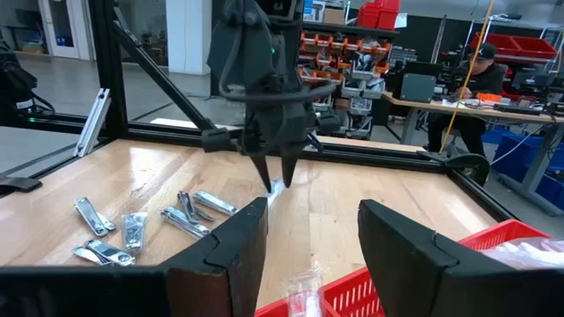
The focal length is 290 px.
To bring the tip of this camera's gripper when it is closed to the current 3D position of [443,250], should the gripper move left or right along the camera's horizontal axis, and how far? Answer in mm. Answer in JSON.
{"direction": "right", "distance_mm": 26}

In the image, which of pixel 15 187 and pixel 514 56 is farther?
pixel 514 56

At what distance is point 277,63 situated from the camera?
0.284 m

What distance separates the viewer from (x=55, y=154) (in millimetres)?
510

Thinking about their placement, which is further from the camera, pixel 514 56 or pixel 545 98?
pixel 514 56

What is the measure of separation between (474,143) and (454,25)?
2.306 meters

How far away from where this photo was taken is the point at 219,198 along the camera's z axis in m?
0.434

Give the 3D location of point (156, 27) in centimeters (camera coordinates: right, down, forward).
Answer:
(-211.3, -219.7, 472.2)

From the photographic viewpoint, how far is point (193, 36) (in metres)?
4.688

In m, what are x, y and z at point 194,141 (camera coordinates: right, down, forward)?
(-0.193, -0.041, 0.617)

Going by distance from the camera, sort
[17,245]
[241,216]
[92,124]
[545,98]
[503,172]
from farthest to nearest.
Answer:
[503,172]
[545,98]
[92,124]
[17,245]
[241,216]

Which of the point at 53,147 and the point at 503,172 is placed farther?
the point at 503,172

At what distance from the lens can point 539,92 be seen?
8.827 ft

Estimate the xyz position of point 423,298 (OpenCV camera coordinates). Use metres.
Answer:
(0.031, 0.031, 0.064)

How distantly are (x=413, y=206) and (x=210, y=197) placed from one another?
0.324m

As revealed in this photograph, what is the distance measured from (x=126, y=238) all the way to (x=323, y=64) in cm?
193.0

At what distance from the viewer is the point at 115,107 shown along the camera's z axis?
595 mm

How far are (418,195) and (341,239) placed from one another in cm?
21.6

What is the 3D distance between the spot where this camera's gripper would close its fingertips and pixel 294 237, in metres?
0.269

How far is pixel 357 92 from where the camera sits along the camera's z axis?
1.998 meters

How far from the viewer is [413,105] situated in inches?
76.13

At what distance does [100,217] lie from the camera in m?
0.351

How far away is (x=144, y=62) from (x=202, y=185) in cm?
28.7

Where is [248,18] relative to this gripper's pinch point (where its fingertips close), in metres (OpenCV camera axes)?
(-0.043, -0.146, 0.147)

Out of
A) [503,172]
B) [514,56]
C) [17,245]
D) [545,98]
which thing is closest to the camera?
[17,245]

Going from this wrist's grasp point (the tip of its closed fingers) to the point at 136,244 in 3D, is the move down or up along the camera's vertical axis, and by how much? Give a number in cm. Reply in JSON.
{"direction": "down", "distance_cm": 7.3}

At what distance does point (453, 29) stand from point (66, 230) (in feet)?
16.385
